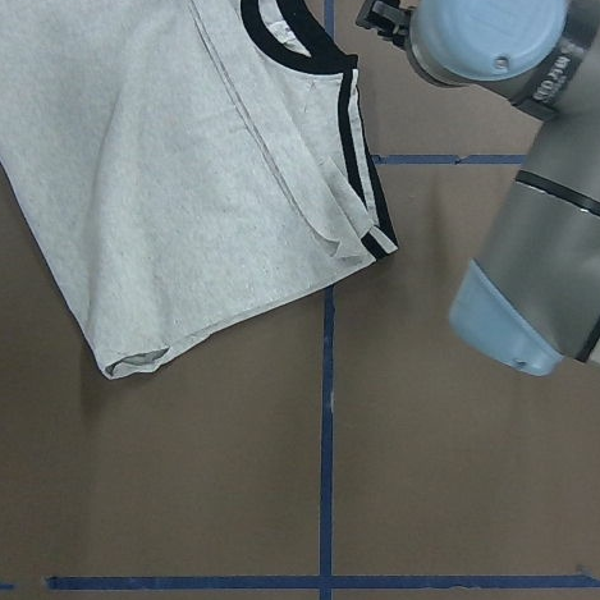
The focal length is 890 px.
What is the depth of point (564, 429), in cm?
80.6
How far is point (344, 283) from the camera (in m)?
0.853
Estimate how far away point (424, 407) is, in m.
0.812
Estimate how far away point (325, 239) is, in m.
0.841
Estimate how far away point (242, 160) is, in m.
0.889
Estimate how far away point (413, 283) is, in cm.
85.4
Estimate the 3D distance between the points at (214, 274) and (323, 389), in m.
0.149
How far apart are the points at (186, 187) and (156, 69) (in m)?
0.138
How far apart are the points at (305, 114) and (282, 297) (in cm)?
19.8
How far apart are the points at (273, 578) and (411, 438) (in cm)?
16.9
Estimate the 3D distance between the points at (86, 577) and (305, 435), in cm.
21.9
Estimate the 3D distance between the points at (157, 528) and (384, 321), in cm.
27.1
